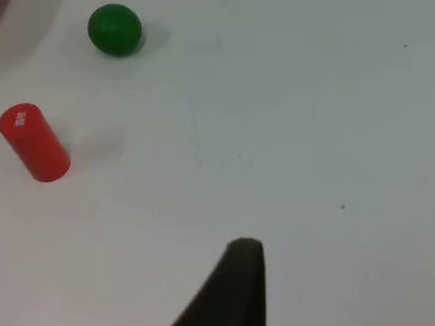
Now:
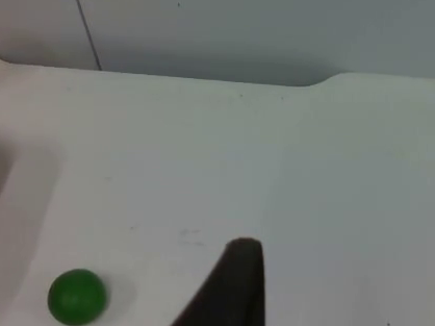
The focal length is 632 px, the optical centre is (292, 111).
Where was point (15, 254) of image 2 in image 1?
[54, 12]
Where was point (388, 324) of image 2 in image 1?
[405, 45]
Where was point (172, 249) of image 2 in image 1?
[200, 3]
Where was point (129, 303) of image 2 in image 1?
[164, 41]
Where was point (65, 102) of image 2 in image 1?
out of view
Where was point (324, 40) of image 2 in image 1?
out of view
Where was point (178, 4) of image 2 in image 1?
out of view
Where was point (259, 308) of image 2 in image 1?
on the gripper
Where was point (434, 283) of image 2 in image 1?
out of view
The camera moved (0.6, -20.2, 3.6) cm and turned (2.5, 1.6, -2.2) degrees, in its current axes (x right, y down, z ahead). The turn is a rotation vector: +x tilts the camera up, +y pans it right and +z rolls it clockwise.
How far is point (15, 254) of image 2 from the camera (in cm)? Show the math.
Match in image 1: (54, 12)
Lens distortion: small
With the camera's turn undone = (54, 12) rotated by (-2.5, -1.6, 2.2) degrees = (39, 30)
Parallax in y = 30 − 254 = -224 px
Pixels from centre = 30 − 111 = -81 px
Depth = (focal length × move down − pixels from centre × move ahead) ÷ parallax = (632 × (-20.2) − (-81) × 3.6) ÷ (-224) = (-12766.4 − (-291.6)) ÷ (-224) = -12474.8 ÷ (-224) = 55.7 cm
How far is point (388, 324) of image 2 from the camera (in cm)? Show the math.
Match in image 1: (405, 45)
Lens distortion: small
With the camera's turn undone = (405, 45) rotated by (-2.5, -1.6, 2.2) degrees = (388, 77)
Parallax in y = 77 − 324 = -247 px
Pixels from centre = 77 − 111 = -34 px
Depth = (focal length × move down − pixels from centre × move ahead) ÷ parallax = (632 × (-20.2) − (-34) × 3.6) ÷ (-247) = (-12766.4 − (-122.4)) ÷ (-247) = -12644 ÷ (-247) = 51.2 cm
